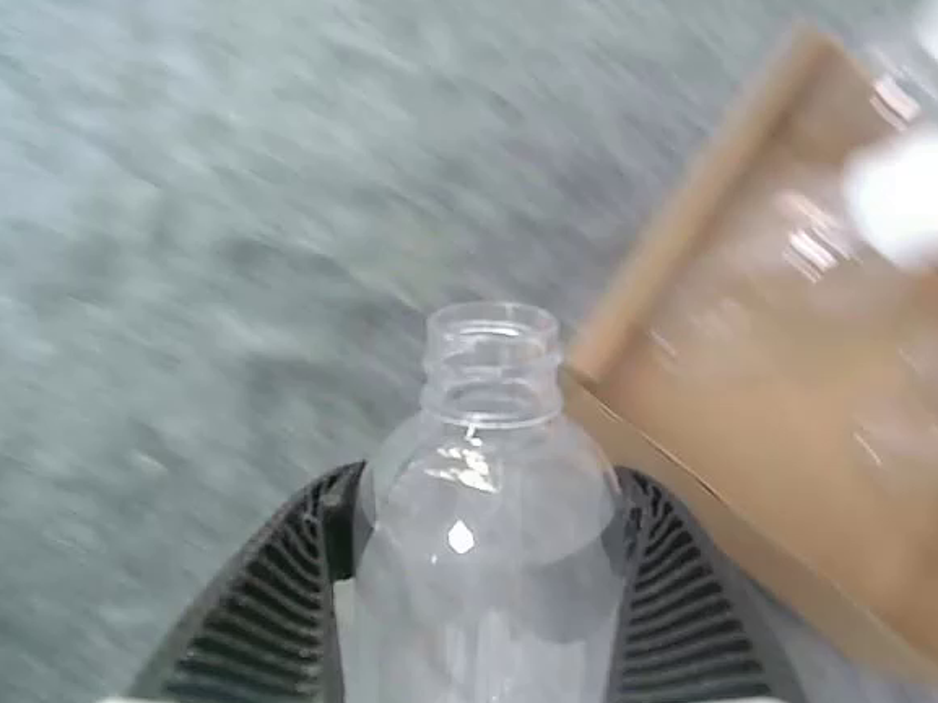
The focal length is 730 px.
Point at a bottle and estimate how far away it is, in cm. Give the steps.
Location: (490, 537)
Edge pixels: (357, 528), (622, 540)
Size in pixels = sqrt((622 - 357)**2 + (540 - 528)**2) = 265 px
True size ~ 4.3 cm
Depth = focal length * true size / size in pixels = 730 * 4.3 / 265 = 11.8 cm
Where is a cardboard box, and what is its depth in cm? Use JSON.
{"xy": [912, 581], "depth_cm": 31.2}
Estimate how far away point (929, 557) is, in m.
0.317
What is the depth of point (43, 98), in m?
0.280
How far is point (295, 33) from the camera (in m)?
0.303
